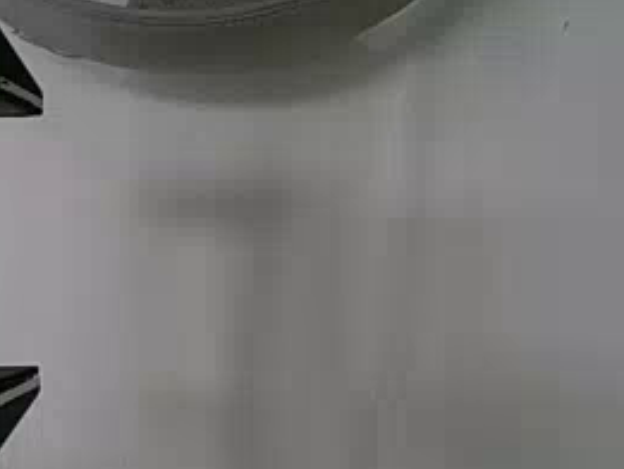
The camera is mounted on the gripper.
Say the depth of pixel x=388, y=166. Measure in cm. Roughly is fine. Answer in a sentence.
Looking through the camera, pixel x=388, y=166 is about 22 centimeters away.
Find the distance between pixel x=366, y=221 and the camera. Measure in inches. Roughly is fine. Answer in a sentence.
From where the picture was taken, pixel x=366, y=221 is about 9 inches away.
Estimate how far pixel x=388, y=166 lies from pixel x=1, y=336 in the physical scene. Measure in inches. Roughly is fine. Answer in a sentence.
The Euclidean distance from pixel x=1, y=336 to pixel x=388, y=166 measures 7 inches.
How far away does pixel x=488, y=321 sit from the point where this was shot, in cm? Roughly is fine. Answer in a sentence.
Pixel x=488, y=321 appears at a camera distance of 22 centimeters.
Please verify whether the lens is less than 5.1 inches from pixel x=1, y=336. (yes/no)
No
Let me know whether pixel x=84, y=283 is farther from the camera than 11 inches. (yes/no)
No
